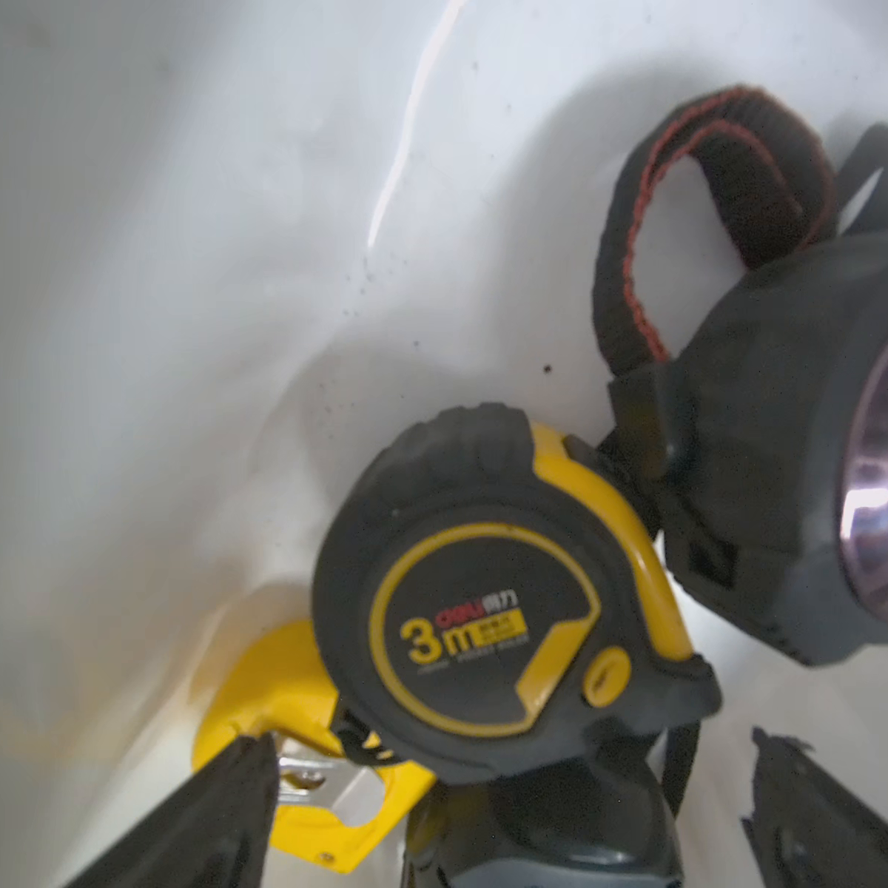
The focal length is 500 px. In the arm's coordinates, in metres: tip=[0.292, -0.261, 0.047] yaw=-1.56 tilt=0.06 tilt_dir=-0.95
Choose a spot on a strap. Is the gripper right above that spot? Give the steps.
Strap: pixel (755, 149)
Going straight down, the gripper lands at: (494, 752)
Offset right in the picture: about 0.042 m
Offset up in the picture: about 0.096 m
Picture right, in the arm's axes = (cos(yaw), sin(yaw)) = (cos(-1.56), sin(-1.56)) = (0.011, -1.000)
Picture up, in the arm's axes = (-sin(yaw), cos(yaw)) = (1.000, 0.011)
Move = offset right * picture right + offset up * picture up = 0.042 * (0.011, -1.000) + 0.096 * (1.000, 0.011) = (0.096, -0.041) m
New position = tip + move = (0.292, -0.261) + (0.096, -0.041) = (0.388, -0.302) m
Distance to move = sqrt(0.096^2 + (-0.041)^2) = 0.104 m
Lined up (within 0.02 m)? 0.104 >= 0.02, so no
